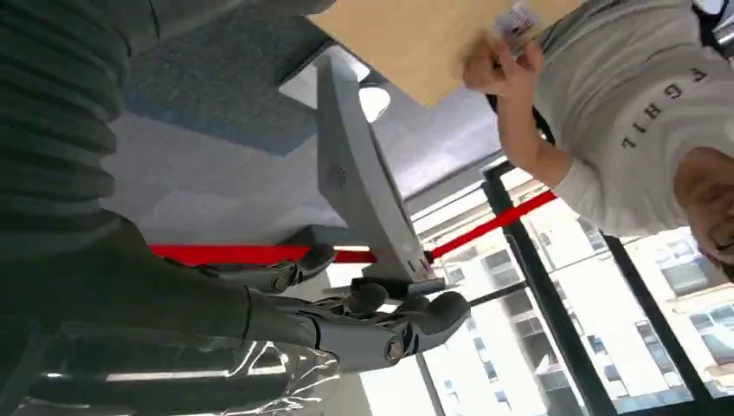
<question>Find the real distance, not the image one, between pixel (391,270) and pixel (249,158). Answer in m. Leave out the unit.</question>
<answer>1.20</answer>
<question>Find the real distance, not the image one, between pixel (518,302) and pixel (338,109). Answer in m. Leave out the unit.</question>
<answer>2.83</answer>
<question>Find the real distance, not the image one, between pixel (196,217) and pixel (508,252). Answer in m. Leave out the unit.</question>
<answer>2.74</answer>
